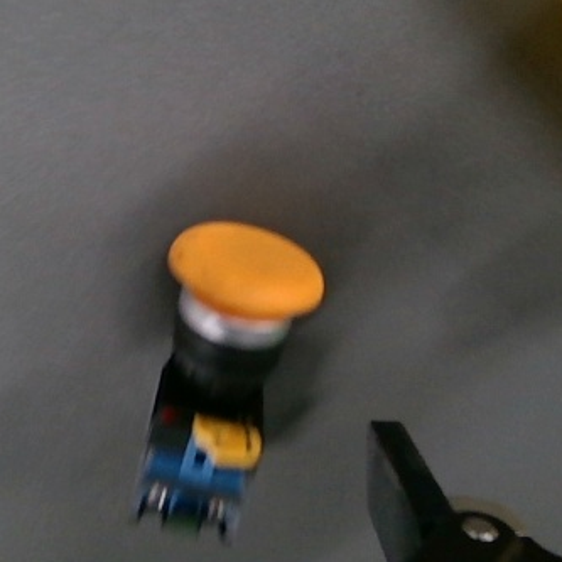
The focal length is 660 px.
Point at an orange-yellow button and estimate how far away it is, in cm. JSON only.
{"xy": [248, 272], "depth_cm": 15.8}
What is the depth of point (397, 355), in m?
0.195
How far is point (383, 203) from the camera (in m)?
0.179
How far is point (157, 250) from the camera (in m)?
0.187
